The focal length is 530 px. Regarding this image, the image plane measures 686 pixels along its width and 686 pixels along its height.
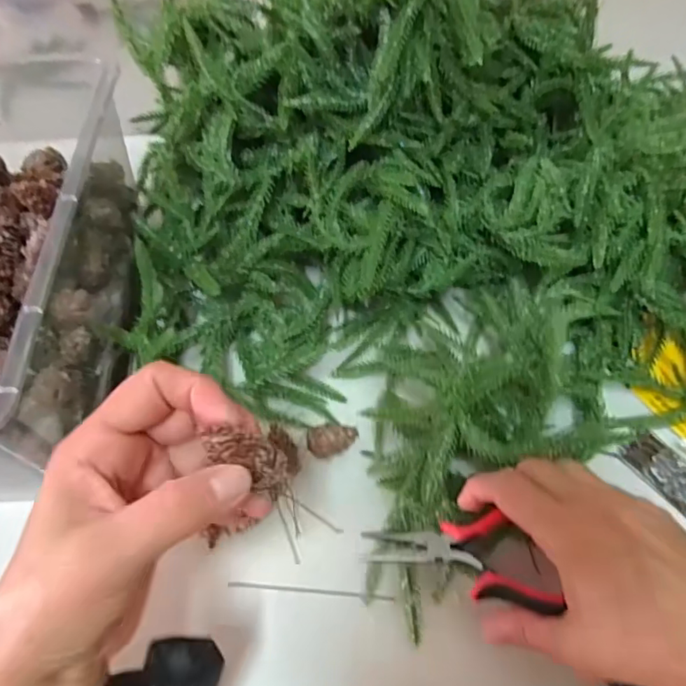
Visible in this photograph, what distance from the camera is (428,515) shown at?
12.69 inches

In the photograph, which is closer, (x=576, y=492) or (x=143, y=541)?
(x=143, y=541)

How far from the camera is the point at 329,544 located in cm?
34.3

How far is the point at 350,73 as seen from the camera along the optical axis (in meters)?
0.387

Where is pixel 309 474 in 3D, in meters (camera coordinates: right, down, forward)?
(-0.023, 0.089, 0.362)

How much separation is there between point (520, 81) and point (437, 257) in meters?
0.192

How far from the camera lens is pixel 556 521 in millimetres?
263

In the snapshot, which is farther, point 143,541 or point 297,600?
point 297,600

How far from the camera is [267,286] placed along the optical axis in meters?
0.369

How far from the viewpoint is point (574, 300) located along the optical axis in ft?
1.207

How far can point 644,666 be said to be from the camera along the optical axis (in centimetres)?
22.7

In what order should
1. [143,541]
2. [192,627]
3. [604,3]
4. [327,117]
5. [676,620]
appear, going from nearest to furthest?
[143,541], [676,620], [192,627], [327,117], [604,3]

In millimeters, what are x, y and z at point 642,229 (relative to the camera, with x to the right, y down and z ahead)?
(205, -78, 365)

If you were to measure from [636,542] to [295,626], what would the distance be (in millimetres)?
198

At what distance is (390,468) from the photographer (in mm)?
338

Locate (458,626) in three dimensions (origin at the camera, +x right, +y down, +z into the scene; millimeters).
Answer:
(75, 184, 346)

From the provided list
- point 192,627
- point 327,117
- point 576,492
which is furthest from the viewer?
point 327,117

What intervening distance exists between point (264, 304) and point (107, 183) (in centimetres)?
15.5

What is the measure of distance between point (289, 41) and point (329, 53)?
0.093ft

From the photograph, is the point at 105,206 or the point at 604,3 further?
the point at 604,3

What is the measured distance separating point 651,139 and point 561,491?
0.827ft

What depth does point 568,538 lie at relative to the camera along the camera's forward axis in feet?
0.842

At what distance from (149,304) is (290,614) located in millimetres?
223
